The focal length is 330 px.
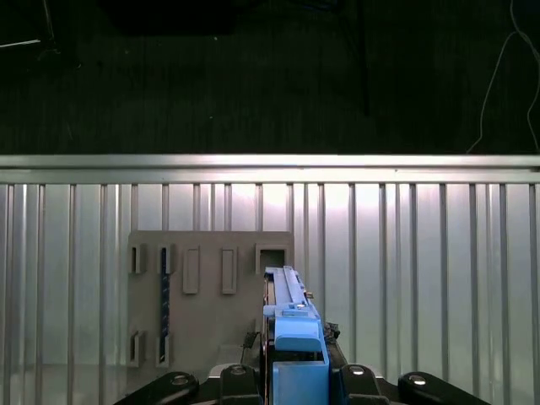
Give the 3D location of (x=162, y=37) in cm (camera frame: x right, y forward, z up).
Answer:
(-40.7, 124.9, 63.7)

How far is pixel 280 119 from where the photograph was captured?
4.084ft

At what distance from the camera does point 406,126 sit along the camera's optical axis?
4.081ft

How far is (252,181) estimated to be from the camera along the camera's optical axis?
424mm

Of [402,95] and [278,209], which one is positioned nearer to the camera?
[278,209]

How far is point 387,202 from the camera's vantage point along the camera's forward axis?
42.6 cm

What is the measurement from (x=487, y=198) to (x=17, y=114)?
59.30 inches

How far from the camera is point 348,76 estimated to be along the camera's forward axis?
124.6 centimetres

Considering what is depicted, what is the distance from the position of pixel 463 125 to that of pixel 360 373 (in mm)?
1391

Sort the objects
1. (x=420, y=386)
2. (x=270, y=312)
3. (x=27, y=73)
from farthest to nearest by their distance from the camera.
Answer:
1. (x=27, y=73)
2. (x=270, y=312)
3. (x=420, y=386)

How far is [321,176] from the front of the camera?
42.5cm

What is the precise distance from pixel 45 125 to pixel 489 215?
1426 mm

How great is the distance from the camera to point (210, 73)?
124.9cm

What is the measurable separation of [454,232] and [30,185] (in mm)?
545

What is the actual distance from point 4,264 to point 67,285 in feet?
0.27

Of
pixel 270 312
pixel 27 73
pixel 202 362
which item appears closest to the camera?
pixel 270 312

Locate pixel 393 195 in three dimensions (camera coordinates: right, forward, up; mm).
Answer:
(158, 426, 14)

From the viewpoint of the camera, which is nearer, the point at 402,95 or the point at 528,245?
the point at 528,245

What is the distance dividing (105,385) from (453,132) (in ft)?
4.35

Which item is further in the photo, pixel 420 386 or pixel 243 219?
pixel 243 219

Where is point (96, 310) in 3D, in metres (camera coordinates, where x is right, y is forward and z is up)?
(-0.219, 0.417, -0.131)

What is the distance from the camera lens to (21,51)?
1.23 meters

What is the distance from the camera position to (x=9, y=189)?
422 mm
